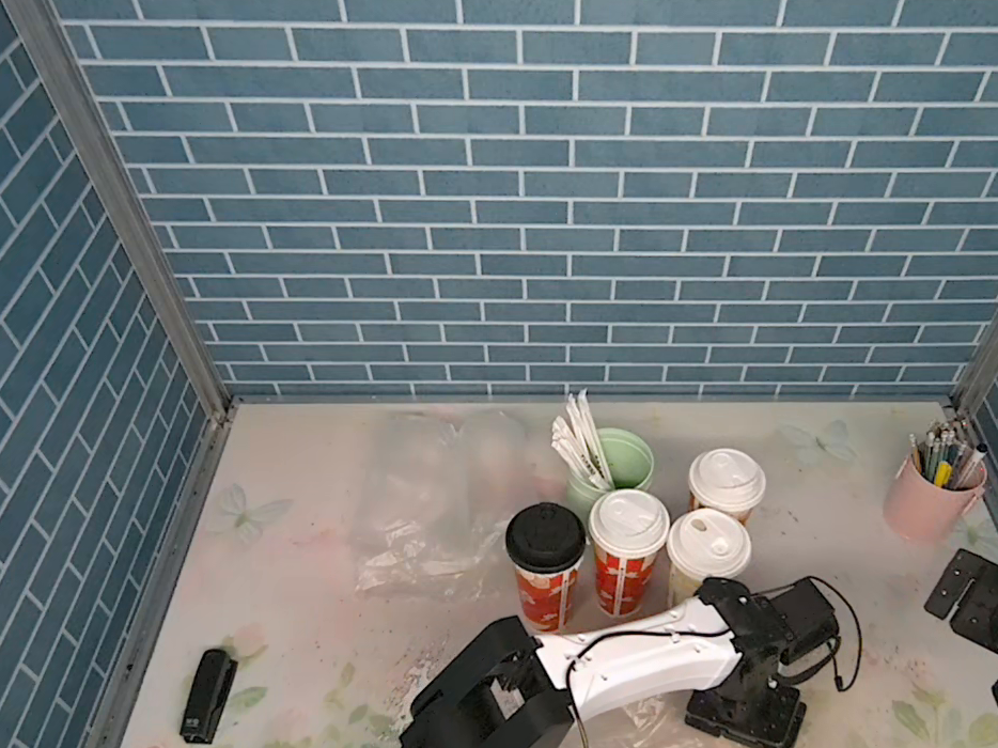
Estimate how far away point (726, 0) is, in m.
0.817
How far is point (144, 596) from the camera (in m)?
1.061
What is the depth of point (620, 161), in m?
0.966
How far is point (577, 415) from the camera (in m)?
0.956
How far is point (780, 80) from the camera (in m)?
0.890
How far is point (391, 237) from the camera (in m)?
1.049
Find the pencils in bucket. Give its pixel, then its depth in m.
(952, 455), 0.966 m
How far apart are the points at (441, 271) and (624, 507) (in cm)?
44.5
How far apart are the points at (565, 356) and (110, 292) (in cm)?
61.8
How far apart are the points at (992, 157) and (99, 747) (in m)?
1.290
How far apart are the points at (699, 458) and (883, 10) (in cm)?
51.6
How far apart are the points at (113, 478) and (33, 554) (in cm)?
17.1
